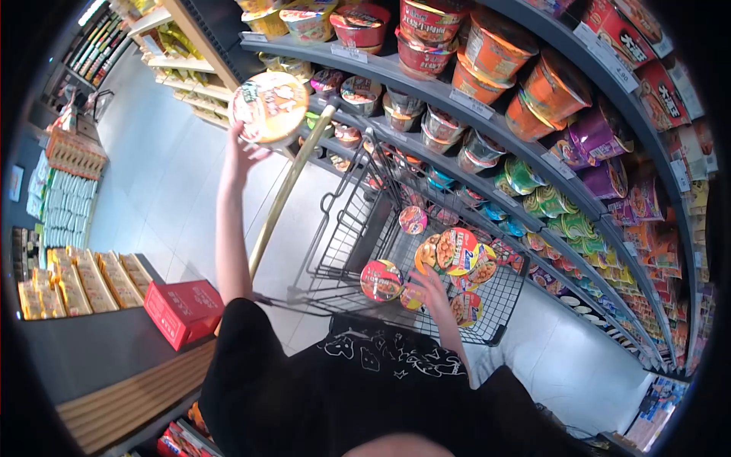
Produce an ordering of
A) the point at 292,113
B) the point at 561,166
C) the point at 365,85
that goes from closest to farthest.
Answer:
1. the point at 292,113
2. the point at 561,166
3. the point at 365,85

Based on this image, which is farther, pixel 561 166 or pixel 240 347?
pixel 561 166

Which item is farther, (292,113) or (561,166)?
(561,166)

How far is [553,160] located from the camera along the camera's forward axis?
38.6 cm

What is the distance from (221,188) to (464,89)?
0.493 meters

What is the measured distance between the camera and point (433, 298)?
476mm

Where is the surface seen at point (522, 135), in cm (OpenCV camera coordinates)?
(34.4, -21.1, 40.3)

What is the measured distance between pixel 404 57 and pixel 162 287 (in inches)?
60.57

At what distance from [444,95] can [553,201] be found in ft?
1.440

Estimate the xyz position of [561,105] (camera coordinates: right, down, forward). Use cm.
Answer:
(34.7, -22.3, 26.0)

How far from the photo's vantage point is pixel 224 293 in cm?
33.3

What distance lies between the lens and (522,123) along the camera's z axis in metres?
0.370

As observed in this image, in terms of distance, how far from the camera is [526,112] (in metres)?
0.341

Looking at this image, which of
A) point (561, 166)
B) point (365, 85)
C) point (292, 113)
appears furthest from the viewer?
point (365, 85)

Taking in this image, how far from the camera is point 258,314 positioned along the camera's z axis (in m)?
0.336

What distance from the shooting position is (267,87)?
12.20 inches

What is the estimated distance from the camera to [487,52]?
0.870ft

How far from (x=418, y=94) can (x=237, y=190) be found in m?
0.472

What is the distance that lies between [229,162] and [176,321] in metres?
1.076

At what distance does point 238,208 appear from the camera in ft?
1.128

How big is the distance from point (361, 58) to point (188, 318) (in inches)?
53.39

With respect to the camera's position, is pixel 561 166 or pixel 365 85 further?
pixel 365 85

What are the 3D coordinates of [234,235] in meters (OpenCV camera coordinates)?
(-0.214, 0.008, 0.337)
